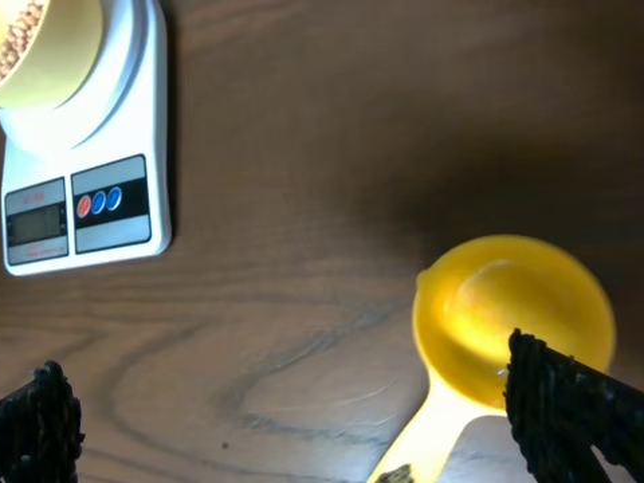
[request] How far to the left or right of where the gripper is pointing is the yellow scoop at pixel (505, 283)? [millimetres] A rough figure will do.
[reply] right by 93 mm
[request] How far to the left or right of where the gripper is pointing is the scale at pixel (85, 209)? [millimetres] A rough figure will do.
[reply] left by 129 mm
[request] How far to the left or right of where the gripper is pointing is the small display at pixel (34, 223)? [millimetres] A rough figure will do.
[reply] left by 176 mm
[request] what's the forward distance to the small display at pixel (34, 223) from the fingertips along the gripper's axis
[millimetres] A rough figure will do.
[reply] 216 mm
[request] Distance from the jaw tips to the yellow scoop at pixel (505, 283) along the approach axis? [millimetres] A rough figure will do.
[reply] 82 mm
[request] How far forward must the end effector still travel before its fingertips draw even with the scale? [millimetres] A rough figure will do.
[reply] 199 mm
